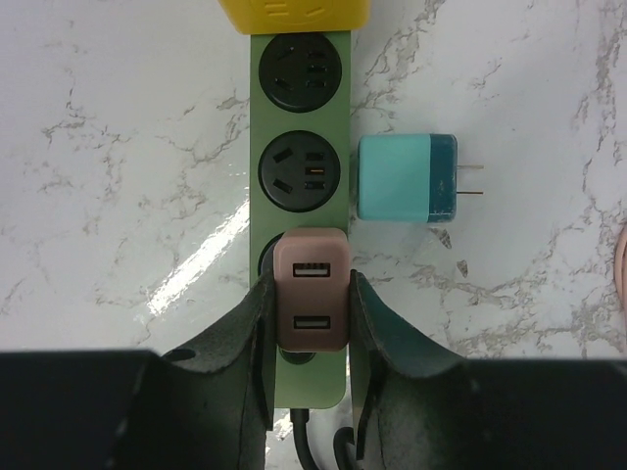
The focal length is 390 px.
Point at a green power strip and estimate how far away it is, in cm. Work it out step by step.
Position in the image: (314, 384)
Edge pixels: (250, 157), (349, 157)
Size in the image = 349 - 250 = 99 px
True size: about 4.5 cm
Depth = focal length * true size / size in the image = 390 * 4.5 / 99 = 17.7 cm
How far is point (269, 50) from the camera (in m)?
0.170
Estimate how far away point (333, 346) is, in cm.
13.1
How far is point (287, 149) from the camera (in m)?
0.171
